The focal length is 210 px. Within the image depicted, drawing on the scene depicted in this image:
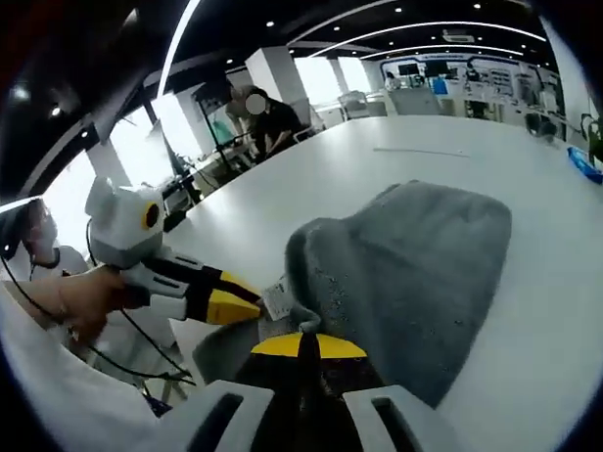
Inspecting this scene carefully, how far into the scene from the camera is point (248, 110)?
1785 mm

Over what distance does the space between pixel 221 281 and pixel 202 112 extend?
6.426 feet

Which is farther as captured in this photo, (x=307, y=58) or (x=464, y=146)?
(x=307, y=58)

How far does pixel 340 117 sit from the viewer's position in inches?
113.33

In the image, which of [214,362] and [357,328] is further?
[214,362]

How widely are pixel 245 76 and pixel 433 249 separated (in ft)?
16.424

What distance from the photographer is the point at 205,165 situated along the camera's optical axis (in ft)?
6.448

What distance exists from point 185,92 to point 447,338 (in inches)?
184.42

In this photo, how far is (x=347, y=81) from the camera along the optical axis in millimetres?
4639

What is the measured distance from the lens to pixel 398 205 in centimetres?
23.0

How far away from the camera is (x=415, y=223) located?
202 mm

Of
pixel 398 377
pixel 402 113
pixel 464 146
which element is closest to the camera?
pixel 398 377

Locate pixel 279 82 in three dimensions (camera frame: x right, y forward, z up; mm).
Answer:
(-443, 3367, 2842)

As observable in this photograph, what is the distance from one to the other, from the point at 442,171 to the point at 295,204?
0.282m

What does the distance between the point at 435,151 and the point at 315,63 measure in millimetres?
5555

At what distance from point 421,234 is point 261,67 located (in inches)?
176.75

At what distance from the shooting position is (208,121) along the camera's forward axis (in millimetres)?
1597

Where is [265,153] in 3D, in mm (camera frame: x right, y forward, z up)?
(-386, 2127, 792)

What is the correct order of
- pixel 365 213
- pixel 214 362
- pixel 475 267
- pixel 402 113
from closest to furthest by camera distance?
pixel 475 267 < pixel 214 362 < pixel 365 213 < pixel 402 113

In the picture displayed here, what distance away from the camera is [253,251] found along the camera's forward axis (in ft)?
0.963

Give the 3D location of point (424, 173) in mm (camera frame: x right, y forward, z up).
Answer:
(218, 316, 96)

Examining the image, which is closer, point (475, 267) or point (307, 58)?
point (475, 267)

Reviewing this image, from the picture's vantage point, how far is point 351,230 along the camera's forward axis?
0.714ft
